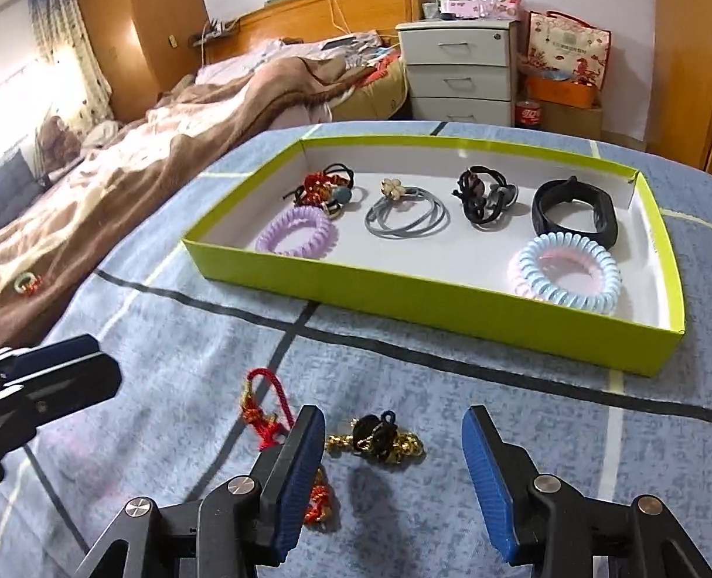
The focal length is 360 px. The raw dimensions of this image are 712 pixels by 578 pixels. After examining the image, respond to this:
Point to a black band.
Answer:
[575,214]

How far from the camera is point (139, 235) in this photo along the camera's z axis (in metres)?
0.319

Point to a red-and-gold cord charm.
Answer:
(268, 413)

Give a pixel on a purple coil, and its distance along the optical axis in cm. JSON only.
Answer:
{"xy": [294, 228], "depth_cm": 24.8}

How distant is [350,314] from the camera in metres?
0.181

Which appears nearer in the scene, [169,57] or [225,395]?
[225,395]

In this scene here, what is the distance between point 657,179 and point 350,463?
322 mm

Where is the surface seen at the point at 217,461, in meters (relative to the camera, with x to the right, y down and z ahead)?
(-0.062, 0.073, 0.137)

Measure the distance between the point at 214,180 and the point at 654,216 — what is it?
397 millimetres

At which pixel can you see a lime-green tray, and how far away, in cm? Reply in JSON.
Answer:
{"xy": [429, 301], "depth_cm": 15.0}

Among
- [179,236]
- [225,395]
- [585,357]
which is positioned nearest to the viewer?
[585,357]

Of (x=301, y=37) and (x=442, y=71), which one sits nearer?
(x=442, y=71)

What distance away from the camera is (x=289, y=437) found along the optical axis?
9.5 cm

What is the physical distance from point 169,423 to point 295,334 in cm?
8.2

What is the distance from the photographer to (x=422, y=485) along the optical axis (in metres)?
0.115

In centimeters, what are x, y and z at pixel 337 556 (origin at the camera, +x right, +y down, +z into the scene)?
(-0.9, 9.3, 10.1)

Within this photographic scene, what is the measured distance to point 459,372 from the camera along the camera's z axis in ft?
0.473

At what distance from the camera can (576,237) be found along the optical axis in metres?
0.162

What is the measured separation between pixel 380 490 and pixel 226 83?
6.174 feet

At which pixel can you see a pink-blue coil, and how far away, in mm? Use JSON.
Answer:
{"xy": [568, 272], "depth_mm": 166}

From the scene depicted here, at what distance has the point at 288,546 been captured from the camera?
0.209 feet

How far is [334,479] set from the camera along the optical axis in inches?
4.87
